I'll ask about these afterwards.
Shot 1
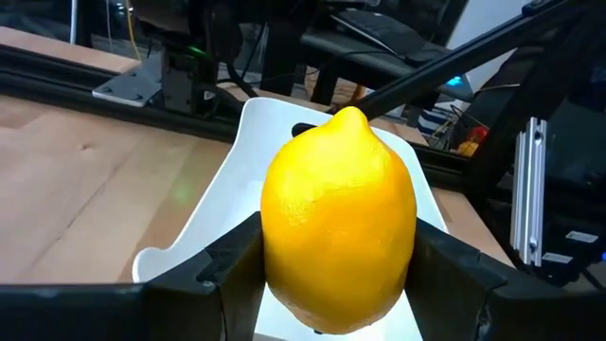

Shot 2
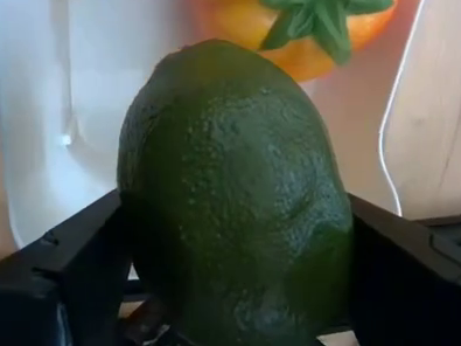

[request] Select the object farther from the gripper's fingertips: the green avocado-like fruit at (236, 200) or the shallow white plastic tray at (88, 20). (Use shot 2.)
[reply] shallow white plastic tray
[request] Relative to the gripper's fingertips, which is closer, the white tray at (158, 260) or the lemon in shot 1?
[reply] lemon
